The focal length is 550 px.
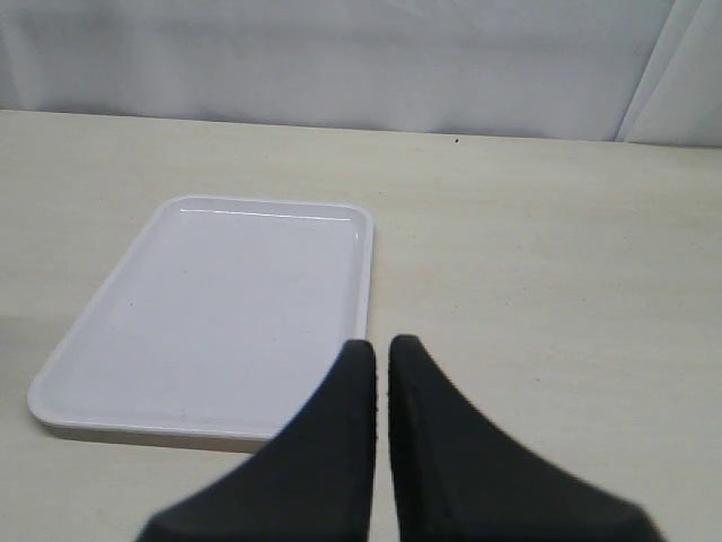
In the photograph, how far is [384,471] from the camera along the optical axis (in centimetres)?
30.6

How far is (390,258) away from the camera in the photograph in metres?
0.458

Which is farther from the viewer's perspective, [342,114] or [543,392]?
[342,114]

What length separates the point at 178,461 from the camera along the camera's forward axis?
0.303 metres

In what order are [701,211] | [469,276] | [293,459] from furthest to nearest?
[701,211] > [469,276] > [293,459]

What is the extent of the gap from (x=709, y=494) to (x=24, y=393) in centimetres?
39.1

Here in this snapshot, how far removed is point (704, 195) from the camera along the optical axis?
561mm

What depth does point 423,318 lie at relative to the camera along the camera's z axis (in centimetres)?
40.0

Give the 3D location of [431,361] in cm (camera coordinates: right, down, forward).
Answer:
(1.3, 2.0, 10.0)

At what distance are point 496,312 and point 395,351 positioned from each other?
317 millimetres

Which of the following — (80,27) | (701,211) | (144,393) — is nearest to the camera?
(144,393)

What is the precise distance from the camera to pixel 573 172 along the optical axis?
1.956 ft

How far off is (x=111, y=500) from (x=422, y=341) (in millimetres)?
204

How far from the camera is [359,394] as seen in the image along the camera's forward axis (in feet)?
0.294

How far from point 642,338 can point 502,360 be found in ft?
0.347

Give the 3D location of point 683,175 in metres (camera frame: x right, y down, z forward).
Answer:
(0.344, -0.078, 0.597)

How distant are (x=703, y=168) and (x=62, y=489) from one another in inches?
25.69

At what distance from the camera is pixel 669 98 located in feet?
2.033

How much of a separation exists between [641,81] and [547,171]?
0.482ft

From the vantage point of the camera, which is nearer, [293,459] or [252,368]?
[293,459]

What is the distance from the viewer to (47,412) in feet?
1.048

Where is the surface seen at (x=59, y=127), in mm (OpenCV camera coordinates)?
(-346, -140, 647)

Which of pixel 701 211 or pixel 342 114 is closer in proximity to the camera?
pixel 701 211
